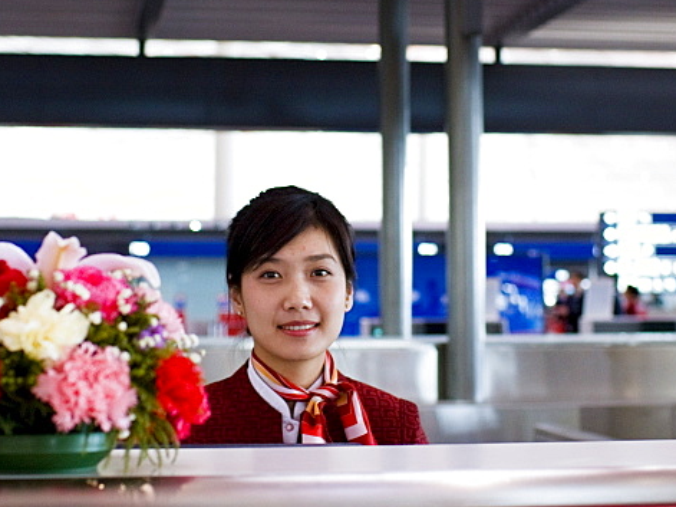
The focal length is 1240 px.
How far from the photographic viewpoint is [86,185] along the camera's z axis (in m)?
27.9

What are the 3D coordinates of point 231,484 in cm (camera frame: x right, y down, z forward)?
(-14, 30, 162)

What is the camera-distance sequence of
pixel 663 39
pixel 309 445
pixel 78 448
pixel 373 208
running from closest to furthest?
1. pixel 78 448
2. pixel 309 445
3. pixel 663 39
4. pixel 373 208

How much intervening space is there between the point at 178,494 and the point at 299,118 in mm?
7576

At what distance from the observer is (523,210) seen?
2841cm

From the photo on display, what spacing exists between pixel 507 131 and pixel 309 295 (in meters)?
7.39

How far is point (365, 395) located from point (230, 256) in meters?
0.39

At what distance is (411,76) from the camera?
30.6ft

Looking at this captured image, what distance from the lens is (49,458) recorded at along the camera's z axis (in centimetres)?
159

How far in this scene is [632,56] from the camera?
13.8 m

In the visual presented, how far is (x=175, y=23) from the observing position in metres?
9.07

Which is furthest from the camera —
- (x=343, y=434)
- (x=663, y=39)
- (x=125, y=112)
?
(x=663, y=39)

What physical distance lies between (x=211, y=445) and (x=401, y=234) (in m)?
5.53

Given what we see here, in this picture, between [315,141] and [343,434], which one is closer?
[343,434]

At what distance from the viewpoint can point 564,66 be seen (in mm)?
9612

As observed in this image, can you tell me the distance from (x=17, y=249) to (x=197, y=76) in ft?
24.2

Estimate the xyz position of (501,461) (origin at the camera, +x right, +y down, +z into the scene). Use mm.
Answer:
(228, 292, 1795)

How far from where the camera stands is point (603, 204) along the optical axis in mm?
29282

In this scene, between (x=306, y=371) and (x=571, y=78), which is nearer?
(x=306, y=371)

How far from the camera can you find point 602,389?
723 cm

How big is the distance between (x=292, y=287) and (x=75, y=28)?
723 centimetres

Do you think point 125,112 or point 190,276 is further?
point 190,276

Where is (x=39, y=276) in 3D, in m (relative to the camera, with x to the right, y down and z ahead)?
(-0.38, 0.03, 1.57)
